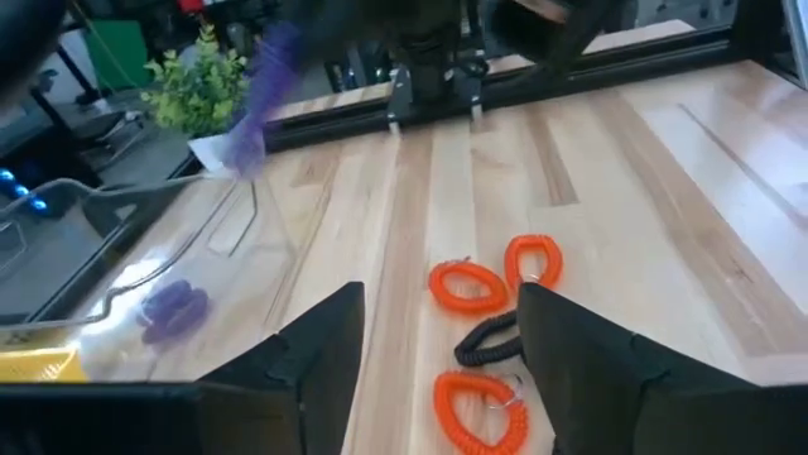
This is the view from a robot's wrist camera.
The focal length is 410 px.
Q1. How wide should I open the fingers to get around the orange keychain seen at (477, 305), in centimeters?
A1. 5.5 centimeters

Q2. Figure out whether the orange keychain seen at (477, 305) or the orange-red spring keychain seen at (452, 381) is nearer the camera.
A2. the orange-red spring keychain

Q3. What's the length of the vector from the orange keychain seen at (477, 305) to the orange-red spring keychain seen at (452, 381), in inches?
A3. 2.4 inches

